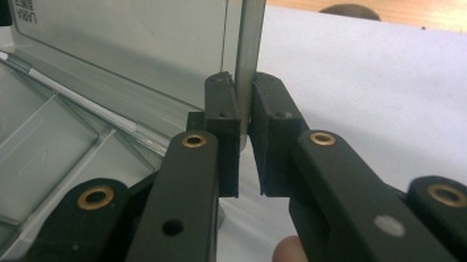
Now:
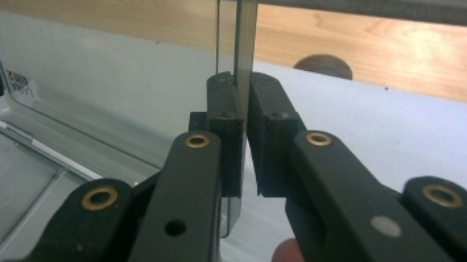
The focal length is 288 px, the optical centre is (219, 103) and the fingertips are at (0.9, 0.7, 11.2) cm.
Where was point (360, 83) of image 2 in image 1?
[392, 24]
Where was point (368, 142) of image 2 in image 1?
[400, 83]
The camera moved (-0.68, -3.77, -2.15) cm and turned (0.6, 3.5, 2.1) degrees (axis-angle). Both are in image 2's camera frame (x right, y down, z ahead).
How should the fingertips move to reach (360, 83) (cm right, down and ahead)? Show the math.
Same point in image 1: (392, 24)
Lens distortion: small
With the camera's turn undone = (392, 24) rotated by (-0.6, -3.5, -2.1) degrees = (366, 24)
Parallax in y = 24 - 83 = -59 px
Pixels from centre = 24 - 103 = -79 px
Depth = (focal length × move down - pixels from centre × move ahead) / parallax = (288 × (-3.77) - (-79) × (-2.15)) / (-59) = (-1085.76 - 169.85) / (-59) = -1255.61 / (-59) = 21.3 cm
Right of the camera = (x - centre x) × depth / focal length = (360 - 219) × 21.3 / 288 = 10.4 cm
Down from the camera = (y - centre y) × depth / focal length = (83 - 103) × 21.3 / 288 = -1.5 cm
From the fingertips = (right, down, depth) - fingertips = (10.4, -1.5, 21.3) - (0.9, 0.7, 11.2) = (9.5, -2.2, 10.1) cm
If I closed now, would that point be between the fingertips? no
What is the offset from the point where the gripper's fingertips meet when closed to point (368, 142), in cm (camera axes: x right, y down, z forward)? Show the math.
Same point in image 1: (400, 83)
Lens distortion: small
With the camera's turn undone = (400, 83) rotated by (-0.6, -3.5, -2.1) degrees = (375, 81)
Parallax in y = 81 - 142 = -61 px
Pixels from centre = 81 - 103 = -22 px
Depth = (focal length × move down - pixels from centre × move ahead) / parallax = (288 × (-3.77) - (-22) × (-2.15)) / (-61) = (-1085.76 - 47.3) / (-61) = -1133.06 / (-61) = 18.6 cm
Right of the camera = (x - centre x) × depth / focal length = (368 - 219) × 18.6 / 288 = 9.6 cm
Down from the camera = (y - centre y) × depth / focal length = (142 - 103) × 18.6 / 288 = 2.5 cm
From the fingertips = (right, down, depth) - fingertips = (9.6, 2.5, 18.6) - (0.9, 0.7, 11.2) = (8.7, 1.8, 7.4) cm
If I closed now, would that point be between the fingertips? no
